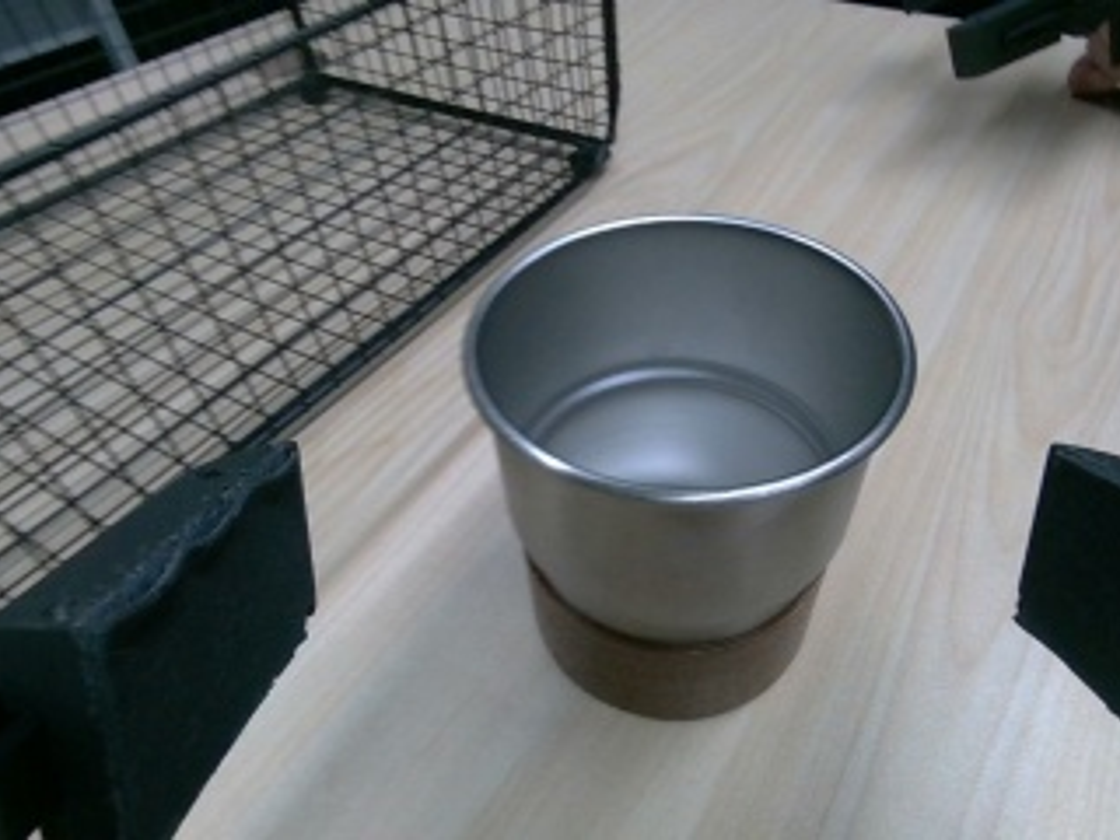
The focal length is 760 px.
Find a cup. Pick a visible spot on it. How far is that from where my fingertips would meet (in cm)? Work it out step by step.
Where the fingertips would meet: pixel (663, 470), depth ≈ 11.4 cm
Cup: pixel (687, 344), depth ≈ 18.1 cm
Forward = object depth - fingertip depth = 18.1 - 11.4 = 6.7 cm
Right of the fingertips ≈ 1.2 cm
Down from the fingertips ≈ -2.5 cm
Distance = √(forward² + right² + down²) = √(6.7² + 1.2² + (-2.5)²) = 7.3 cm
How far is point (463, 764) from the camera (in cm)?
16.5
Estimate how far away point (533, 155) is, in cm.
36.1
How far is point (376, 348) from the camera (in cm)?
25.7
